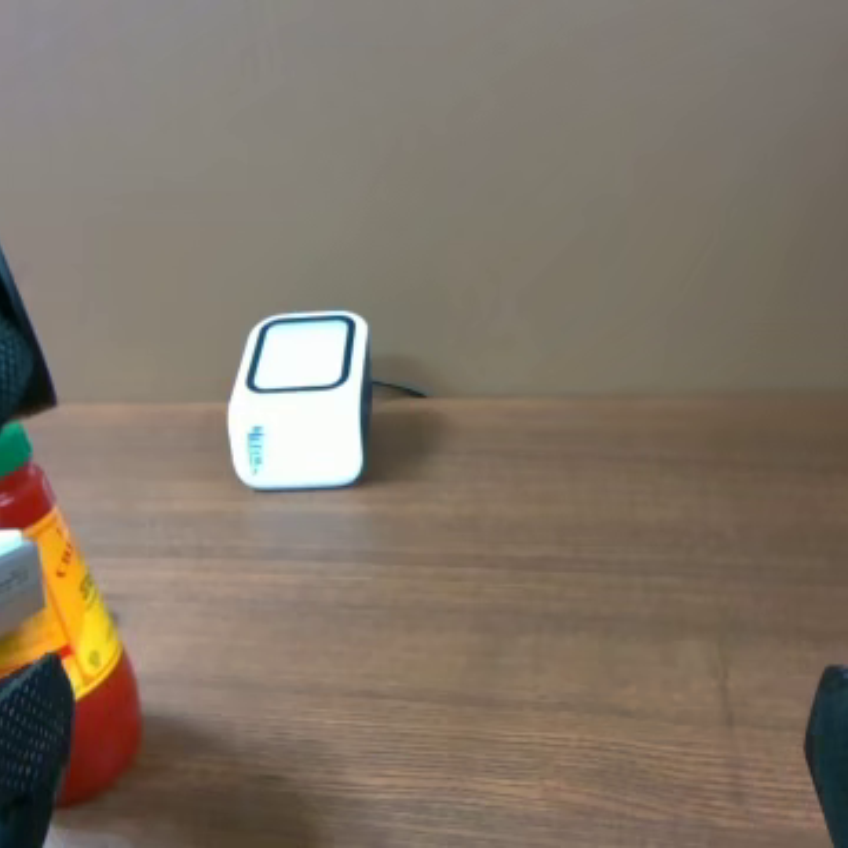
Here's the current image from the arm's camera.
Measured along the approach axis, the fingertips are short of the orange bottle by 15.1 cm.
Laterally, the orange bottle lies away from the gripper tips by 14.9 cm left.
